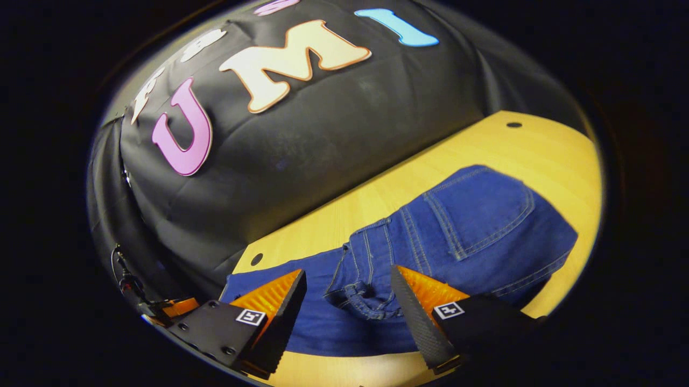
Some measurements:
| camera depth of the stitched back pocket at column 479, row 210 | 5.6 in |
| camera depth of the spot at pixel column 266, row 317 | 2.4 in |
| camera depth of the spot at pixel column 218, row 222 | 18.0 in |
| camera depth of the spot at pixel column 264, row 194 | 17.0 in |
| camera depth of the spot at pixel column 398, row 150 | 16.3 in |
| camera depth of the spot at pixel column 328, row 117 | 14.1 in |
